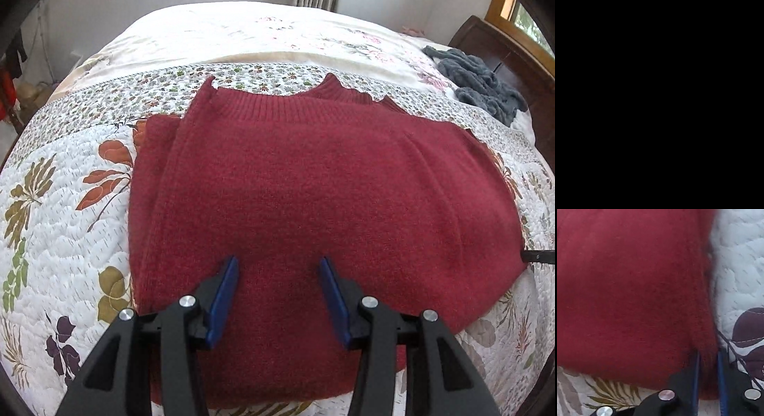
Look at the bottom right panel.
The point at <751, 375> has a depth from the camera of 0.10 metres.
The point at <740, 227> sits 0.13 metres from the camera.
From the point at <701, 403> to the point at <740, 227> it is 0.13 metres.
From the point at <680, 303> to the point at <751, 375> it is 0.07 metres.
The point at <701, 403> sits 0.12 metres from the camera.
